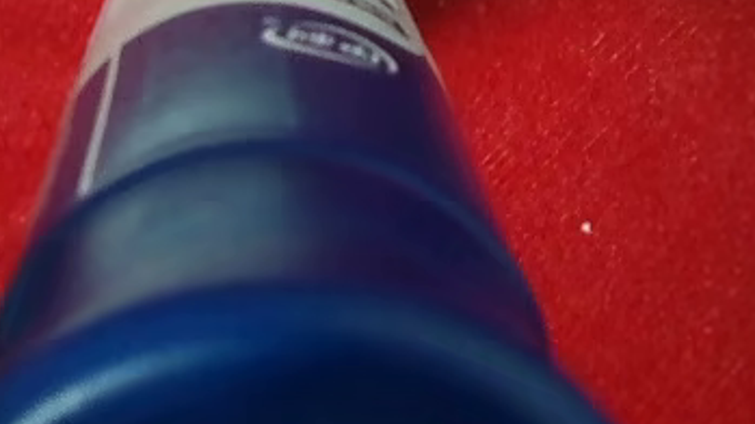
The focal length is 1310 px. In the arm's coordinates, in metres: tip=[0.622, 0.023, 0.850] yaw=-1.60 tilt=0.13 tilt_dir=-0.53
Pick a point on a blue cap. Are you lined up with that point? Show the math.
Blue cap: at (282, 375)
Where the gripper would land: (267, 4)
Error right in the image ≈ -0.007 m
Error up in the image ≈ 0.027 m, ignoring height (the point only appears below the landing spot because of the viewpoint)
Image right, in the arm's axes = (cos(yaw), sin(yaw)) = (cos(-1.60), sin(-1.60)) = (-0.029, -1.000)
Image up, in the arm's axes = (-sin(yaw), cos(yaw)) = (1.000, -0.029)
Move = error right × image right + error up × image up = -0.007 × (-0.029, -1.000) + 0.027 × (1.000, -0.029) = (0.027, 0.006) m
Target = tip + move = (0.622, 0.023) + (0.027, 0.006) = (0.649, 0.029) m
Length of the move = √(0.027² + 0.006²) = 0.028 m
Lined up (within 0.02 m)? 0.028 ≥ 0.02, so no
